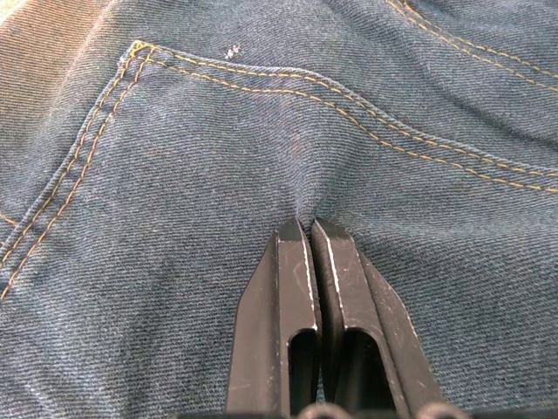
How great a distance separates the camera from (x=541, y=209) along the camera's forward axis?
0.324ft

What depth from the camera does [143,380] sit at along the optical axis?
0.083 metres

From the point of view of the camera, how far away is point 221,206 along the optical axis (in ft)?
0.332

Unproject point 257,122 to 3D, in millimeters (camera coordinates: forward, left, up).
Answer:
(110, 7, 27)

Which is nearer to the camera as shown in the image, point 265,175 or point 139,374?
point 139,374

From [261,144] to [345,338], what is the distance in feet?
0.216

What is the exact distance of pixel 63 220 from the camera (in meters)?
0.099

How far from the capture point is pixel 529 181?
0.345 ft

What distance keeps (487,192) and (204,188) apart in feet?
0.281

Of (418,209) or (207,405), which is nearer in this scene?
(207,405)

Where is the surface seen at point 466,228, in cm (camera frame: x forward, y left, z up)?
(9.6, -5.2, -0.6)

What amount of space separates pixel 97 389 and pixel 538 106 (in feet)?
0.500

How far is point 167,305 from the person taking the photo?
9.0cm

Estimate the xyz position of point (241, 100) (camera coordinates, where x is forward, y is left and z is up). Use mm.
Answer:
(114, 13, 36)

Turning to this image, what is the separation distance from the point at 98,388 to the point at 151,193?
5.1 centimetres

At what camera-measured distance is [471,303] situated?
0.290 ft

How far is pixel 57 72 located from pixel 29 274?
0.074 meters

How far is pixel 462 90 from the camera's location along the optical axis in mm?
113

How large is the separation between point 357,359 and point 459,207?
2.45 inches

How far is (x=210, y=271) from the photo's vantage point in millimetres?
95

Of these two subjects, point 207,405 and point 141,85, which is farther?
point 141,85
